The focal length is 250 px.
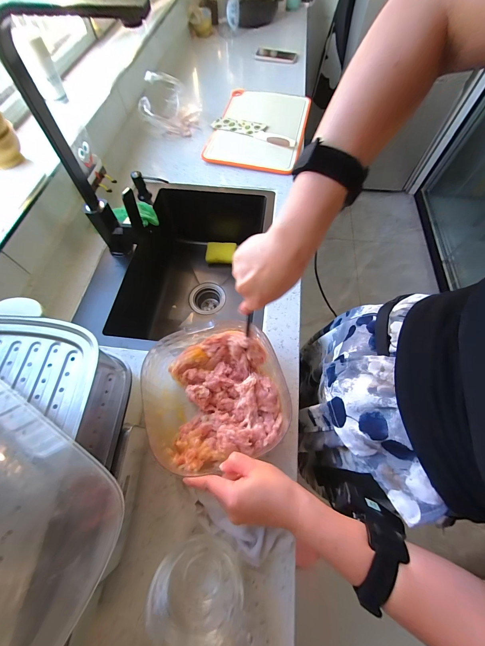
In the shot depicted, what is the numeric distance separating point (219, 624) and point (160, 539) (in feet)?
0.385

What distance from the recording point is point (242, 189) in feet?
2.173

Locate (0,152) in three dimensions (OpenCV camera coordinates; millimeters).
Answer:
(-452, -319, 473)

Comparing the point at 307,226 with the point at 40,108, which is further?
the point at 40,108

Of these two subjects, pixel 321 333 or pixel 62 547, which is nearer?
pixel 62 547

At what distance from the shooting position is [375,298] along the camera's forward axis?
1.292 metres

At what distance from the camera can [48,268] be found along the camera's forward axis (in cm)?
49.6

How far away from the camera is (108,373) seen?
35.5cm

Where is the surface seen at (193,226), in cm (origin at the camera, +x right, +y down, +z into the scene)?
(-14.7, -28.6, 75.5)

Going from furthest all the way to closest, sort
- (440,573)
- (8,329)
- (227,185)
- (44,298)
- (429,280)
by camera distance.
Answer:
(429,280)
(227,185)
(44,298)
(8,329)
(440,573)

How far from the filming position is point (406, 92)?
0.631ft

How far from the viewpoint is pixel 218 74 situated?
106.1 cm

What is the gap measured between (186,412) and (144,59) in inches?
34.03

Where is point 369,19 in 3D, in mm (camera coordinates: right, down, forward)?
(451, -1078, 898)

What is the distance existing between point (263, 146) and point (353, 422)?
0.742 metres

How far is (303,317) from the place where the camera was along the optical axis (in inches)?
49.00

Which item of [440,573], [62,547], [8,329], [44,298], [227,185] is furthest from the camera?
[227,185]

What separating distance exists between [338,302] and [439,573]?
1139mm

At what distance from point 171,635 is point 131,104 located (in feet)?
3.334

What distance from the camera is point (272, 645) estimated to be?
0.307 m

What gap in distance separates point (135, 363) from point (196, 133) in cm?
68.3

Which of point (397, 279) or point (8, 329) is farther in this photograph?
point (397, 279)

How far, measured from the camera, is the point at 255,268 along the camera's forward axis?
27.1cm
